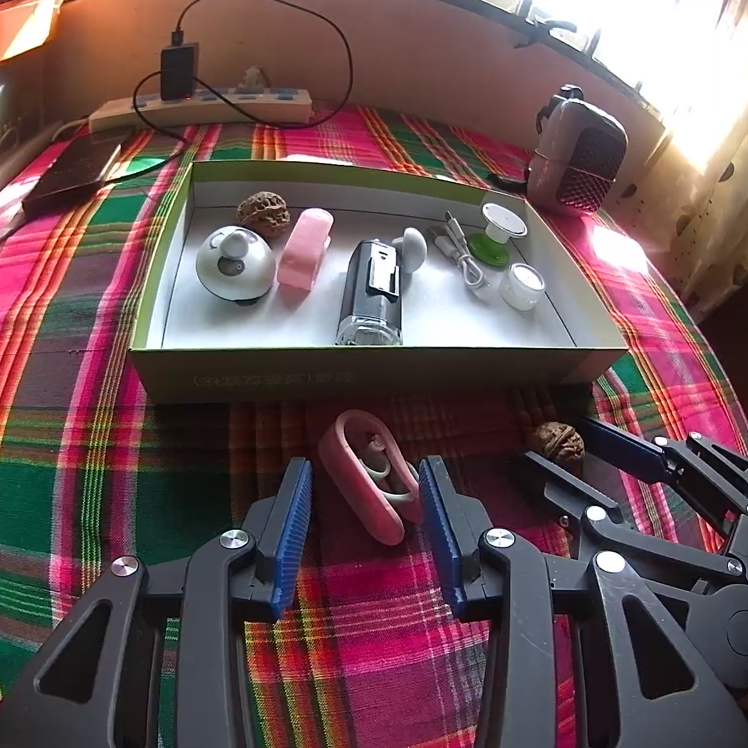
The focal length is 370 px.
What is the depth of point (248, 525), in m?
0.085
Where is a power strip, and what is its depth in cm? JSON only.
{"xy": [281, 106], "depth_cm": 31.7}
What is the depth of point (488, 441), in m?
0.162
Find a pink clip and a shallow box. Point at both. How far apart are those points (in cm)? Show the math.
Pink clip: at (379, 508), depth ≈ 11.7 cm
Shallow box: at (574, 336), depth ≈ 21.6 cm
Difference across the image ≈ 14.9 cm
Depth difference = 21.6 − 11.7 = 9.9 cm
Distance = √(difference across the image² + depth difference²) = √(14.9² + 9.9²) = 17.9 cm
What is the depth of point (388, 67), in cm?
38.8
